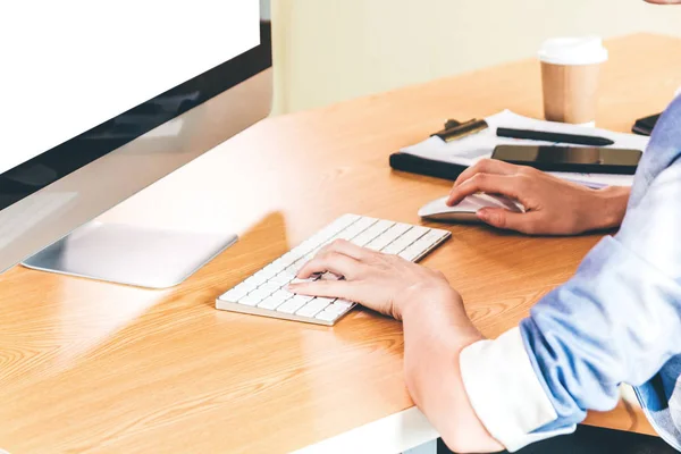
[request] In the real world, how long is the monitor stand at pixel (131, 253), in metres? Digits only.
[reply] 0.20
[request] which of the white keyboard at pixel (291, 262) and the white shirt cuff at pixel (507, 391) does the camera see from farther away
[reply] white keyboard
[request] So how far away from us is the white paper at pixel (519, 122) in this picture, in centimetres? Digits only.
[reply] 178
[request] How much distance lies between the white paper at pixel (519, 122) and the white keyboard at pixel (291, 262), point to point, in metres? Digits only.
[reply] 0.47
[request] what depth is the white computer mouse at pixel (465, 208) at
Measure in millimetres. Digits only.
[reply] 1523
